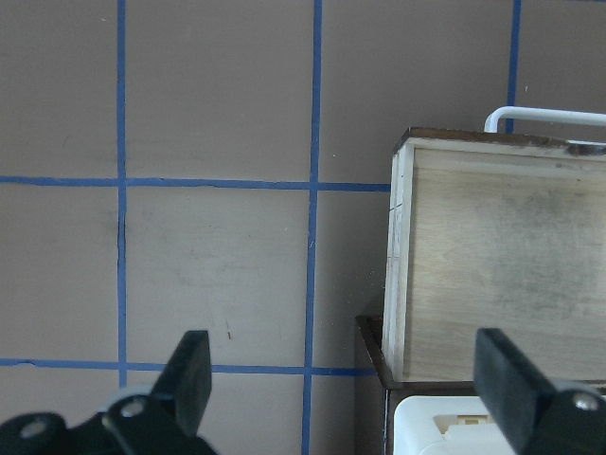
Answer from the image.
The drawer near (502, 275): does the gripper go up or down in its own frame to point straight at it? down
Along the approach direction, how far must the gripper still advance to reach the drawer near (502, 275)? about 10.9 inches
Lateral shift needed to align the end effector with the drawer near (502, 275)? right 6.8 inches
